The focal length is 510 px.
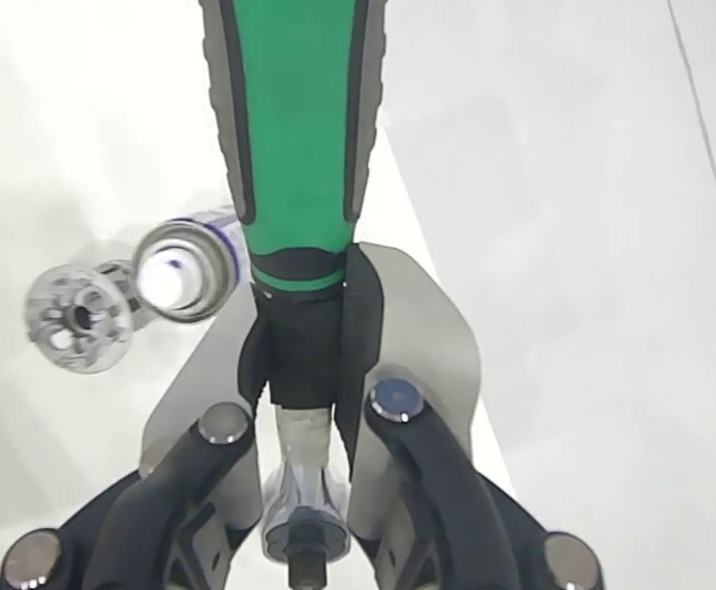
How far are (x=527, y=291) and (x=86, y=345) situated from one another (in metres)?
0.783

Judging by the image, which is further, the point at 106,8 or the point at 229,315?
the point at 106,8

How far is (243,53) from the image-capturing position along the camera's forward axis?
0.075 meters

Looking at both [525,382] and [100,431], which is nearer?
[100,431]

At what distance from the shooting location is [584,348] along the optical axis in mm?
931

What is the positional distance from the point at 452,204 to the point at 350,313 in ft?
2.631

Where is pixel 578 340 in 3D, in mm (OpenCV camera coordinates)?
(379, 88, 928)

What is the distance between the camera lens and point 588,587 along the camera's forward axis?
0.228ft

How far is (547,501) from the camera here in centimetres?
100.5

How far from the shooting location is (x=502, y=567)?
0.216ft

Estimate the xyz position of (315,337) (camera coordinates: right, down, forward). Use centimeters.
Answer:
(-1.1, 1.1, 11.8)

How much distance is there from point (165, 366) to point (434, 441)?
274 mm

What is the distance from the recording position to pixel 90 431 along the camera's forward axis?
33.3cm

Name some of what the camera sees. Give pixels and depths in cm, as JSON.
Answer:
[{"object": "small spray can", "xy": [186, 260], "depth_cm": 19.7}]

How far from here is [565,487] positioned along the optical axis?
0.994m

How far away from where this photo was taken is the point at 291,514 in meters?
0.133

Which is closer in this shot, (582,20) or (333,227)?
(333,227)

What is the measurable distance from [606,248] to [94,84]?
835 millimetres
